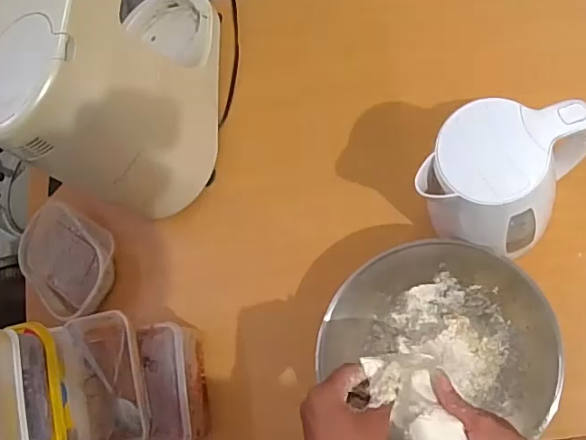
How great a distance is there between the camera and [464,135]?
0.493m

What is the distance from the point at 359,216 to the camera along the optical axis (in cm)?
72.9

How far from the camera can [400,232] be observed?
71.8cm

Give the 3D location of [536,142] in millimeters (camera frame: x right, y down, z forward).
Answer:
(213, -75, 463)

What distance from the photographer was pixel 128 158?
635 mm

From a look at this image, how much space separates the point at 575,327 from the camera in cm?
61.1

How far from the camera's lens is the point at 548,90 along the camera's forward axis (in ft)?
2.245

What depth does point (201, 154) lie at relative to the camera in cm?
76.4

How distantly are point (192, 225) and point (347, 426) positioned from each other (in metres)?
0.448

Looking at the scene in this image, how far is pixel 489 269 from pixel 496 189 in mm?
159

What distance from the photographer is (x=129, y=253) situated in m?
0.826

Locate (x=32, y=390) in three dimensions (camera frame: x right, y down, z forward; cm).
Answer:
(-33.4, 18.9, 61.6)

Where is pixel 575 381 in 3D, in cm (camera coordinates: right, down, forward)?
(34.6, 19.5, 60.3)

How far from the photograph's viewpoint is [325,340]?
23.82 inches
